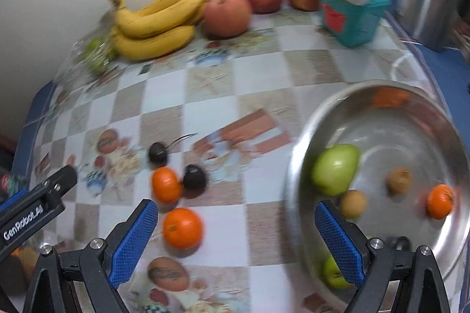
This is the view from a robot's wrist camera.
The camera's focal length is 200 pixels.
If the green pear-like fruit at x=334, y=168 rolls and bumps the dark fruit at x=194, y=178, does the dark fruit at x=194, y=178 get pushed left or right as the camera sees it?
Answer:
left
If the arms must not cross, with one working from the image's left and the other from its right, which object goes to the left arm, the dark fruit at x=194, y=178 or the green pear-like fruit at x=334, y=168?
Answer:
the dark fruit
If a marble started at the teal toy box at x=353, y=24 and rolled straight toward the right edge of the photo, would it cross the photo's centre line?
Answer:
no
